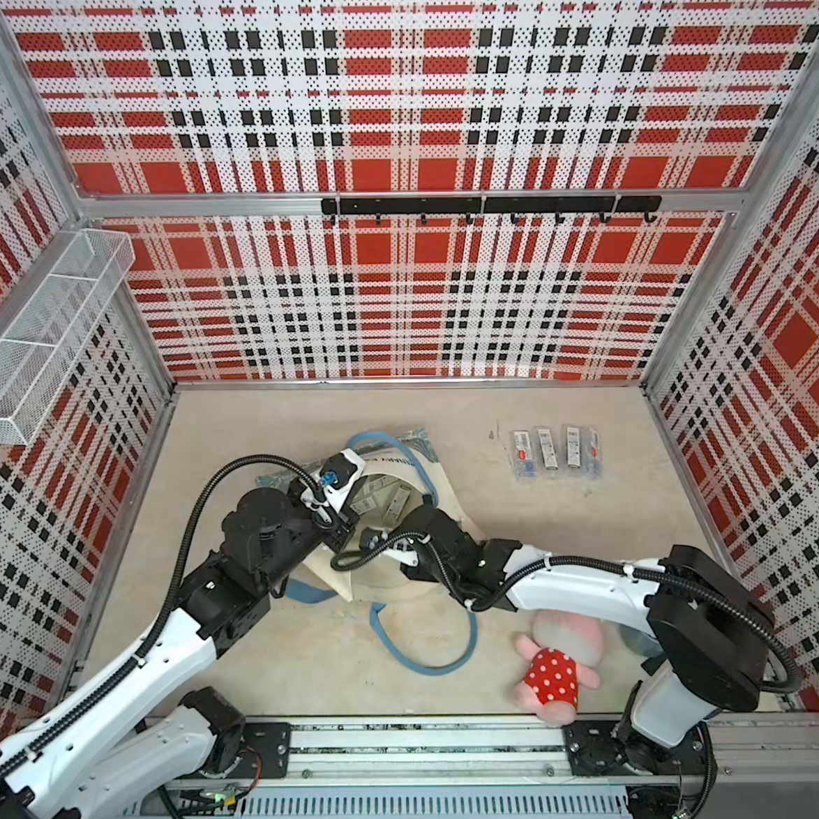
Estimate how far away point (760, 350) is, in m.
0.92
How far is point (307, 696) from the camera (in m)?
0.81
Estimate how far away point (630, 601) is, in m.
0.48
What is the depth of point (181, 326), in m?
1.15
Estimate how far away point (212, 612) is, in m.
0.52
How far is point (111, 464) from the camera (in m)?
1.05
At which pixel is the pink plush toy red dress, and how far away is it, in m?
(553, 684), 0.749 m
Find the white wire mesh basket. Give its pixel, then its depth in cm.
(6, 401), 69.4 cm
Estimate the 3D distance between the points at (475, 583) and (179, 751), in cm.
39.3
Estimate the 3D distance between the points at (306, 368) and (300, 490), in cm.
67.6
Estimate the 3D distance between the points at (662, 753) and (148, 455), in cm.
108.5
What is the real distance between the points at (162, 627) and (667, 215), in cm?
105.2
